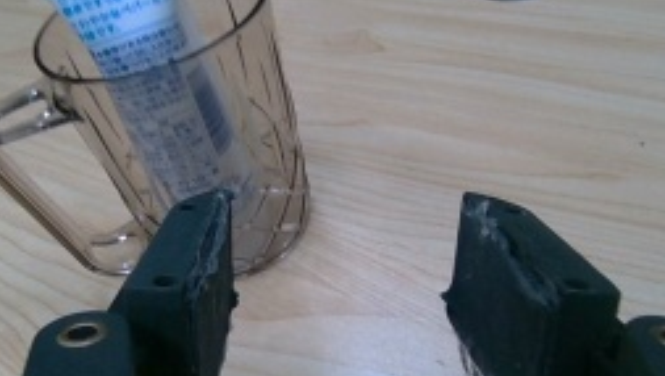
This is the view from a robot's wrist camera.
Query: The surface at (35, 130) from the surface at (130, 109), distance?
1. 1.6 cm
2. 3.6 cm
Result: 2
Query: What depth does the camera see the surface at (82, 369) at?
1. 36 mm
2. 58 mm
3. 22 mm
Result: 2
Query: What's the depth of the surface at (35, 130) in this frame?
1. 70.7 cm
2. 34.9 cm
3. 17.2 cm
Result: 3
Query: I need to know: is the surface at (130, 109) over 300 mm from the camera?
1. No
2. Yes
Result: 1
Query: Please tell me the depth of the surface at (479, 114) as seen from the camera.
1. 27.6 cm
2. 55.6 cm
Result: 1
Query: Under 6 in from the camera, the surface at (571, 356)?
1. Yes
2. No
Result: 1
